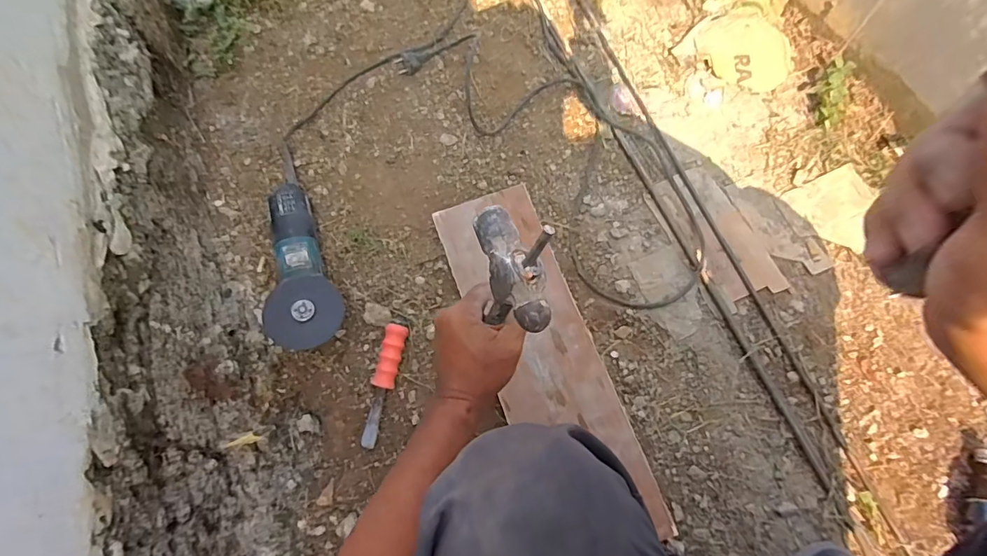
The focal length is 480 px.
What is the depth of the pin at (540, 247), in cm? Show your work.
Edge pixels: (550, 224), (526, 267)
True size ≈ 3.7 cm
Apparent size = sqrt((550 - 526)^2 + (267 - 224)^2) = 49 px
Distance = focal length * true size / apparent size = 480 * 3.7 / 49 = 36.2 cm
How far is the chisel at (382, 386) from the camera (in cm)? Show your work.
Edge pixels: (399, 324), (364, 448)
True size ≈ 18.5 cm
Apparent size = sqrt((399 - 364)^2 + (448 - 324)^2) = 129 px
Distance = focal length * true size / apparent size = 480 * 18.5 / 129 = 68.8 cm
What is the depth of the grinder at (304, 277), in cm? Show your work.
Edge pixels: (299, 185), (291, 350)
True size ≈ 24.6 cm
Apparent size = sqrt((299 - 291)^2 + (350 - 185)^2) = 165 px
Distance = focal length * true size / apparent size = 480 * 24.6 / 165 = 71.6 cm
